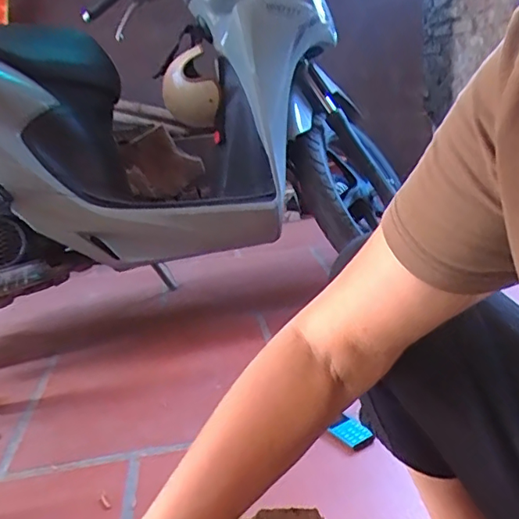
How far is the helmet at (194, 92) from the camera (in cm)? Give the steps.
Opposite edges: (198, 44), (197, 128)
Real size ≈ 21.2 cm
Size in pixels = √((198 - 197)² + (128 - 44)²) = 84 px
Focal length ≈ 530 px
Depth = focal length × real size / size in pixels = 530 × 21.2 / 84 = 133.8 cm
